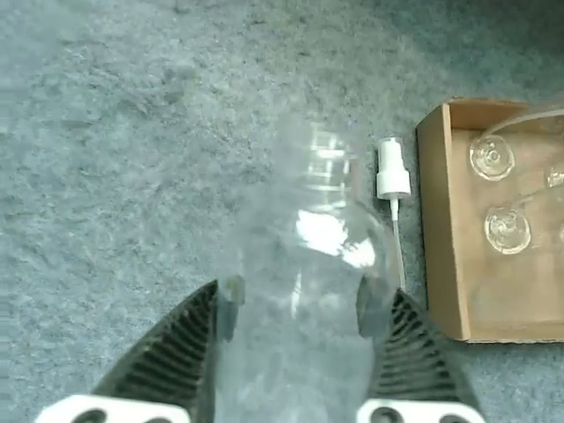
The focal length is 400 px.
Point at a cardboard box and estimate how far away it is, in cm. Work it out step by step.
Position in the image: (434, 229)
Edges: (489, 99), (489, 342)
Size in the image = 342 - 99 = 243 px
Real size ≈ 15.8 cm
Depth = focal length * real size / size in the image = 400 * 15.8 / 243 = 26.0 cm
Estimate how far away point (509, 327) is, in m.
0.276
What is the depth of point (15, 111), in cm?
25.8
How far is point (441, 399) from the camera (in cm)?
8.0
